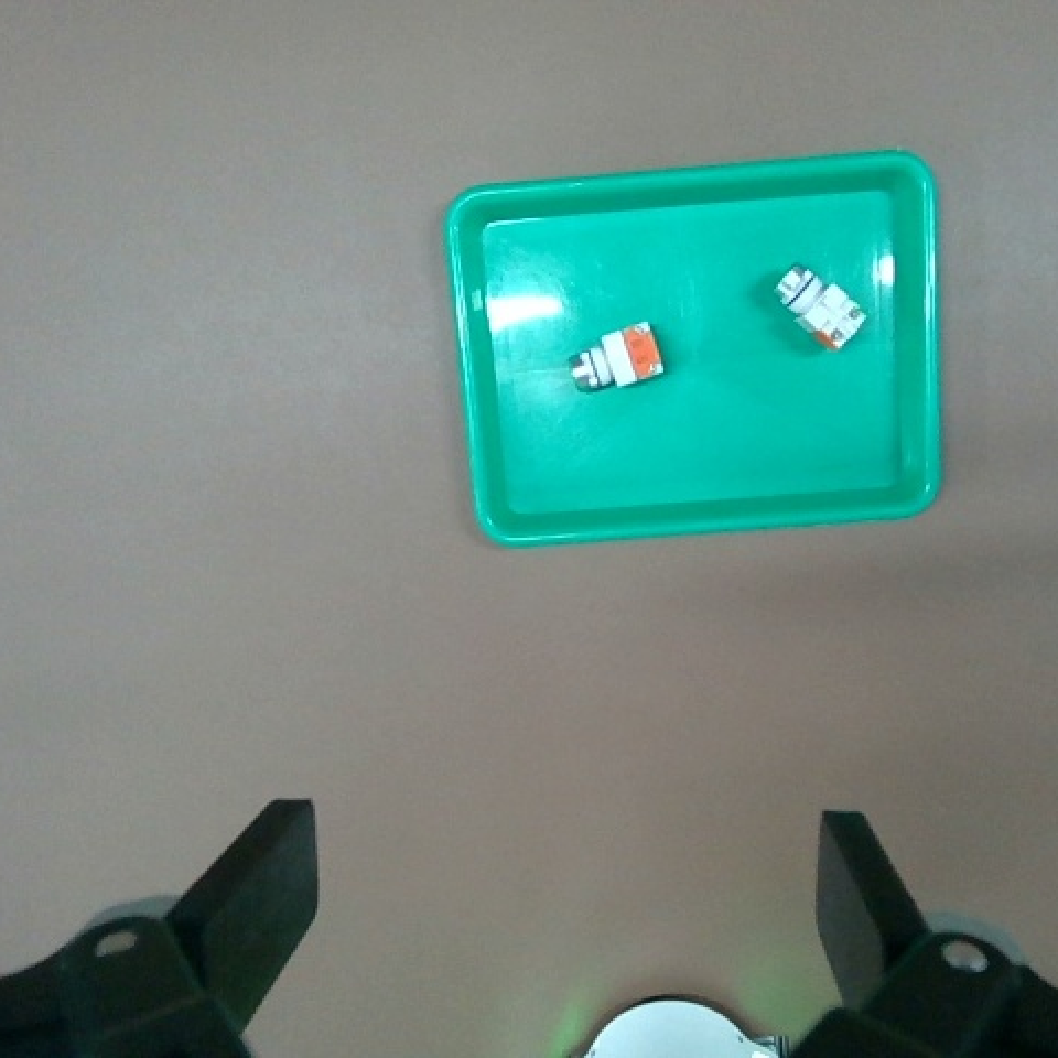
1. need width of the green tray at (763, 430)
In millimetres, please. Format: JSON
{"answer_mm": 331}
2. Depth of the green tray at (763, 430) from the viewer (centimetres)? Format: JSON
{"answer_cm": 63.1}
